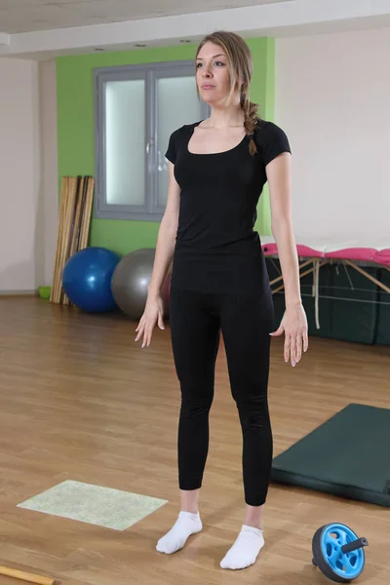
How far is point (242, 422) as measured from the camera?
222 centimetres

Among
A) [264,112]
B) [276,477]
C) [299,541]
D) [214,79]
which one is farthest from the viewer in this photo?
[264,112]

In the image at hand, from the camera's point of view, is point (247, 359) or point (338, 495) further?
point (338, 495)

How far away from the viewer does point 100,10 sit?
598 cm

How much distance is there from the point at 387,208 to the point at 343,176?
0.43 m

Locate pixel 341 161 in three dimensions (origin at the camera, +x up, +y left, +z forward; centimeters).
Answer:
(101, -113, 605)

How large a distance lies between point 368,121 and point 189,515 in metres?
4.25

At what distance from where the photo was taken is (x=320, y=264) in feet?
17.5

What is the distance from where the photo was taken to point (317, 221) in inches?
244

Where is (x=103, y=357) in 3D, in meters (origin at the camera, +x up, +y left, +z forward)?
(-0.42, 0.59, 5.04)

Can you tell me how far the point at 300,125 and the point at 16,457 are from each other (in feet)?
12.9

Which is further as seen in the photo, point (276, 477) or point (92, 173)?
point (92, 173)

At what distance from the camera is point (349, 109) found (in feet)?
19.6

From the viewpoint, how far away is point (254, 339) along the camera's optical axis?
2.12 meters

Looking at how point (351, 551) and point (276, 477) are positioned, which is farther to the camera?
point (276, 477)

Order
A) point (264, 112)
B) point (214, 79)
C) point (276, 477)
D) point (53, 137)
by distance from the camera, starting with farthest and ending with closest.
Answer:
point (53, 137) > point (264, 112) > point (276, 477) > point (214, 79)

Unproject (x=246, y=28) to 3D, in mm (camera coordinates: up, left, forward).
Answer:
(1955, -379, 5809)

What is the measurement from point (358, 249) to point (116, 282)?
2.05 m

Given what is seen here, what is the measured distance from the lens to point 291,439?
3375mm

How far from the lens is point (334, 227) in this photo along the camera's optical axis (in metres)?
6.13

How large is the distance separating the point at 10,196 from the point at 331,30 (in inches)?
132

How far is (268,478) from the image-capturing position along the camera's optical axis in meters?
2.22

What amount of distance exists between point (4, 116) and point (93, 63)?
1.01 metres
